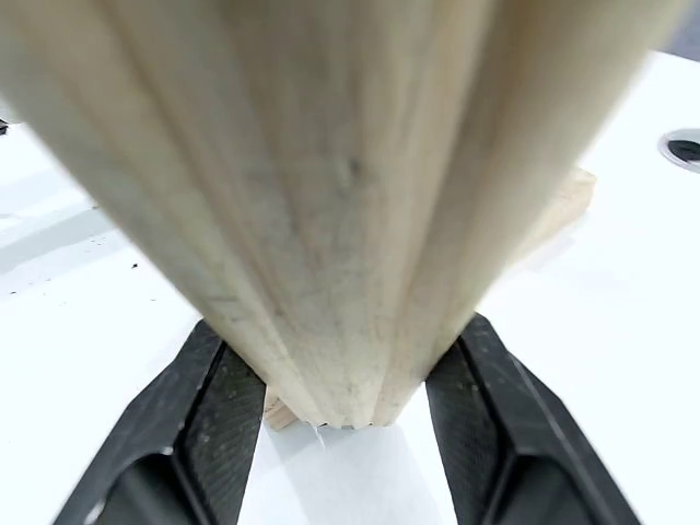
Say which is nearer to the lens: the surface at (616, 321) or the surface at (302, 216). surface at (302, 216)
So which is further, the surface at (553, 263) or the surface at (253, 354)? surface at (553, 263)
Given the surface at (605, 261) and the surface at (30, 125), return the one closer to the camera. surface at (30, 125)
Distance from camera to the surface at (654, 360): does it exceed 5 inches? Yes.
